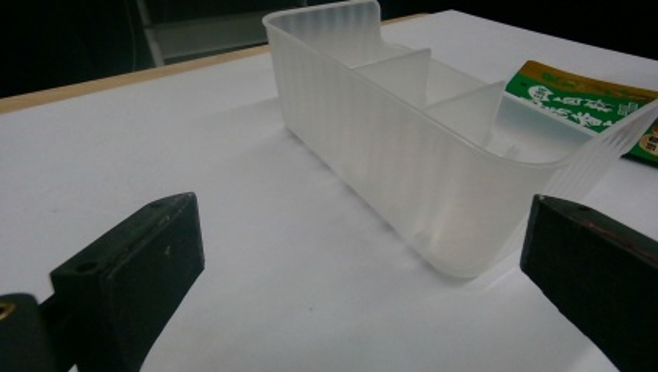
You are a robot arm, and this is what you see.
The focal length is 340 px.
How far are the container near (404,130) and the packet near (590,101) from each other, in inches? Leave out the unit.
11.4

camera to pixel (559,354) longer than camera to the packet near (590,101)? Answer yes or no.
No

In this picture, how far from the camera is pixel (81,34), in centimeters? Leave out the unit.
133.0

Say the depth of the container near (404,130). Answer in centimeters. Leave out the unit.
17.1

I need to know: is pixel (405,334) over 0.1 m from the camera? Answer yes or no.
Yes

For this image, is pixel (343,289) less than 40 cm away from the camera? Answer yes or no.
Yes

